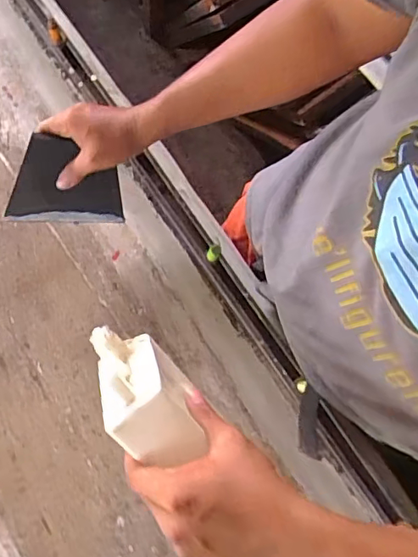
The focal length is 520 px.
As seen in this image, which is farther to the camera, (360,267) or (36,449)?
(36,449)

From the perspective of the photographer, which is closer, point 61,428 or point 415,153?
point 415,153

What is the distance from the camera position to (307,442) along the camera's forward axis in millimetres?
612

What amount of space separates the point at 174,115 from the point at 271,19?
0.14 metres

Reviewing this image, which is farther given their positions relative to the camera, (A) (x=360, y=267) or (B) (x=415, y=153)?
(A) (x=360, y=267)

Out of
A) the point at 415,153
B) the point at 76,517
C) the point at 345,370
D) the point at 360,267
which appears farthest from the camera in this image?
the point at 76,517

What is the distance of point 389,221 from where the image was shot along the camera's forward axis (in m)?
0.36

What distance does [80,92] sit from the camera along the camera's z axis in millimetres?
678

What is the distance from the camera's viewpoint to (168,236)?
70.0 centimetres

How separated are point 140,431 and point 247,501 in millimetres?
93

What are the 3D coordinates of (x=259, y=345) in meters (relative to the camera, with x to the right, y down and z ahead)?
(0.058, 0.078, 0.659)

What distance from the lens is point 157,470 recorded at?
1.390 ft

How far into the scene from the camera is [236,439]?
0.44 m

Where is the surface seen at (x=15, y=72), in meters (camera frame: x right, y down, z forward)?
(-0.278, -0.297, 0.698)

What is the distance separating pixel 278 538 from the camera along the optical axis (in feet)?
1.31

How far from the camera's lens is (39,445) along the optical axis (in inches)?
25.84

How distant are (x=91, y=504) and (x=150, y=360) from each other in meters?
0.29

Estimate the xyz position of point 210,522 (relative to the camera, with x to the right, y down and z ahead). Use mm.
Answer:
(-1, 175, 407)

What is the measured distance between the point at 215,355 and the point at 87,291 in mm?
185

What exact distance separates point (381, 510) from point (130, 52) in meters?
1.33

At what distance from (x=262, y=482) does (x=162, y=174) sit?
39.4 cm

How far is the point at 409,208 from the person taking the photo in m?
0.34

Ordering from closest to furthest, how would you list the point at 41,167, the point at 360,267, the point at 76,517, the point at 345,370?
the point at 360,267 < the point at 345,370 < the point at 41,167 < the point at 76,517
